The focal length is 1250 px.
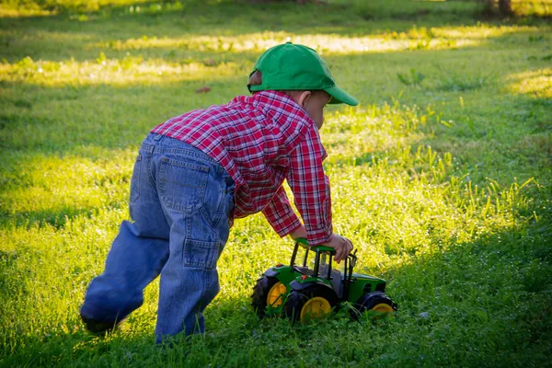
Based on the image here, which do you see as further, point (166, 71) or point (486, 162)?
point (166, 71)

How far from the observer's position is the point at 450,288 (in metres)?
7.07

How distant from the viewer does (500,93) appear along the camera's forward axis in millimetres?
17031

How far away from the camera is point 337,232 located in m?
8.72

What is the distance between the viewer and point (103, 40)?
2833 centimetres

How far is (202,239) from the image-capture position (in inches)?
219

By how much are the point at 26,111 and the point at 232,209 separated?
1090 centimetres

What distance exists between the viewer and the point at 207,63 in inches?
929

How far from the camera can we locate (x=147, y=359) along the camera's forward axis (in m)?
5.36

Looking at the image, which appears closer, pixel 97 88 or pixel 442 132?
pixel 442 132

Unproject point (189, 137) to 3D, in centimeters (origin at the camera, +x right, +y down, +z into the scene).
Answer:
(-40, -21, 569)

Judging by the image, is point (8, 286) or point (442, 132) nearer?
point (8, 286)

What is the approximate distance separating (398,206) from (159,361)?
14.7 ft

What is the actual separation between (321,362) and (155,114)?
11.3m

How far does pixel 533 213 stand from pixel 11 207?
4119 millimetres

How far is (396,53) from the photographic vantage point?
26.2 metres

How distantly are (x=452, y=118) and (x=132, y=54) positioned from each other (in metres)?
11.7

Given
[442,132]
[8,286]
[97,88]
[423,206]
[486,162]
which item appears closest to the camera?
[8,286]

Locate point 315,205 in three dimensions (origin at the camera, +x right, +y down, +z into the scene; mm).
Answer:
(189, 104, 6035)

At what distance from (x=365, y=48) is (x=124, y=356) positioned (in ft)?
74.7

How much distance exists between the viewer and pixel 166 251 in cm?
628

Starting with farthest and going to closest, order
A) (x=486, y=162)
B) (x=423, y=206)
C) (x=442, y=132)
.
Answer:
(x=442, y=132) > (x=486, y=162) > (x=423, y=206)

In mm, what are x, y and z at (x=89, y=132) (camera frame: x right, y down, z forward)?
(-2209, -616, 14820)
